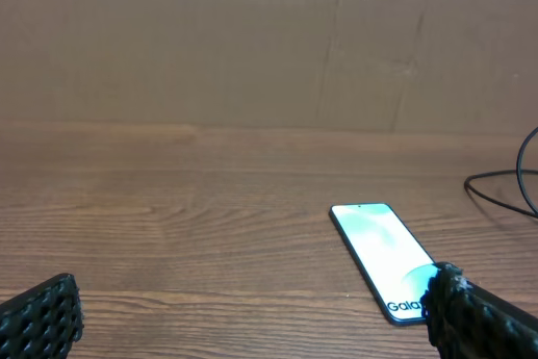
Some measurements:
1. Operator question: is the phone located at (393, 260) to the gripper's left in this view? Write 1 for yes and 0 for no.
0
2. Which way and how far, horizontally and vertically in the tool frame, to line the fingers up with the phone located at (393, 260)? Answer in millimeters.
148 mm to the right; 151 mm down
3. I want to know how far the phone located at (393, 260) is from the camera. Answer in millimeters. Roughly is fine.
331 mm
